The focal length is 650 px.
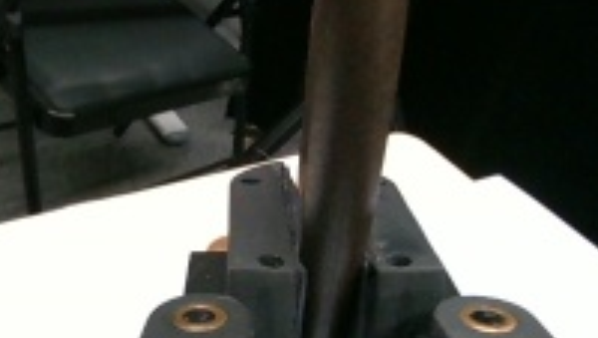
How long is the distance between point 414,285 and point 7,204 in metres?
1.309

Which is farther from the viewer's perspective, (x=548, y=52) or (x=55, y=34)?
(x=548, y=52)

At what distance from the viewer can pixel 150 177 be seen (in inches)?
56.63

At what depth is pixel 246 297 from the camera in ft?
0.279

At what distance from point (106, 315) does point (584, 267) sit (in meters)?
0.339

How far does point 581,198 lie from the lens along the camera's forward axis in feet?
3.754

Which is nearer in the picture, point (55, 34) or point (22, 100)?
point (22, 100)

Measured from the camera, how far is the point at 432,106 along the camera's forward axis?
4.470ft

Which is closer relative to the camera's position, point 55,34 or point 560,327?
point 560,327

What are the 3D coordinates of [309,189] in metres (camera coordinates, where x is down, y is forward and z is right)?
(0.003, 0.087, 0.001)

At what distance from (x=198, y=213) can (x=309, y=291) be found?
364mm

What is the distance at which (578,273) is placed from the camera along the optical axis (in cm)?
46.9

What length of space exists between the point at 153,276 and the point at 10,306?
85mm

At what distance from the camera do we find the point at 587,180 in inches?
44.51

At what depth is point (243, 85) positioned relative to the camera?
1110 mm

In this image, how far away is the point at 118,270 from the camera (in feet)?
1.272

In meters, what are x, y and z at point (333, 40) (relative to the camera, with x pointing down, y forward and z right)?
(-0.015, 0.078, 0.004)
